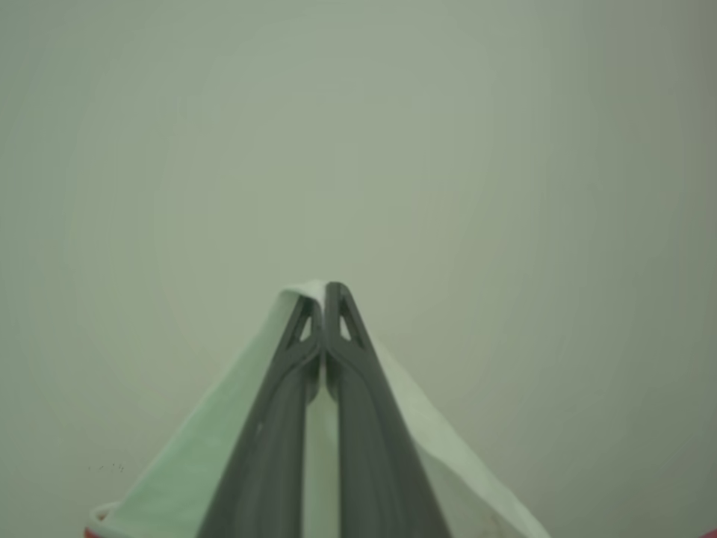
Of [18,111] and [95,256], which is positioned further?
[18,111]

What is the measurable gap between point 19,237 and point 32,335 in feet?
0.21

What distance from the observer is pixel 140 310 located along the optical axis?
236mm

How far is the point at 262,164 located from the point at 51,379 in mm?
278

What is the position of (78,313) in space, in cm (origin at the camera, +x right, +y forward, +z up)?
(-17.8, 20.8, -2.8)

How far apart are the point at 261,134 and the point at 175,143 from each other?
91 mm

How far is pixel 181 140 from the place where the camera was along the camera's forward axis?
34.8 centimetres

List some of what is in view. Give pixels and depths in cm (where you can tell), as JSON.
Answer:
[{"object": "garment", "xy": [211, 441]}, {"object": "pale wall", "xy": [316, 112], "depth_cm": 42.8}]

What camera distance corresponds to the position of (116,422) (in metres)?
0.21

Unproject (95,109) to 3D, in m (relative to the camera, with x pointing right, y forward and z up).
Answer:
(-0.241, 0.308, 0.148)

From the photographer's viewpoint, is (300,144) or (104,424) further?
(300,144)

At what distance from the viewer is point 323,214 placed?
425mm

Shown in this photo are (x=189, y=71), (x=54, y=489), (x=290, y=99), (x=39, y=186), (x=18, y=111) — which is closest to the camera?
(x=54, y=489)

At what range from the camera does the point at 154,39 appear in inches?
13.92

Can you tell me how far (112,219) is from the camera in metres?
0.25

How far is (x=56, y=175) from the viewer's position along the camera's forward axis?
0.25 m

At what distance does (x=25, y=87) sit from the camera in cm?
28.6

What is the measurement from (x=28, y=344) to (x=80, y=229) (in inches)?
3.26
